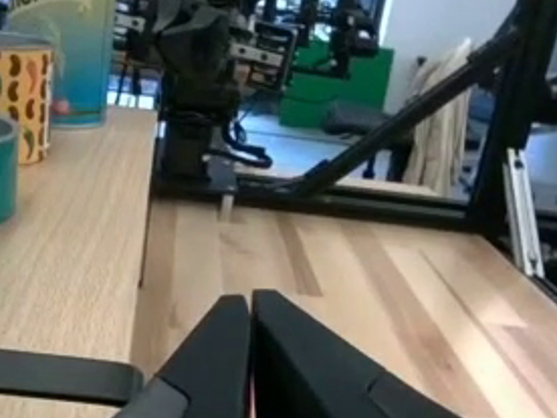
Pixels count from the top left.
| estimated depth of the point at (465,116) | 253.1cm |
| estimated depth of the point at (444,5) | 470.7cm |
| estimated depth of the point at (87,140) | 36.8cm |
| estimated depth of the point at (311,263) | 63.9cm |
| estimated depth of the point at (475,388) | 47.8cm |
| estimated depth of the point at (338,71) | 210.0cm |
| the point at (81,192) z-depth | 28.4cm |
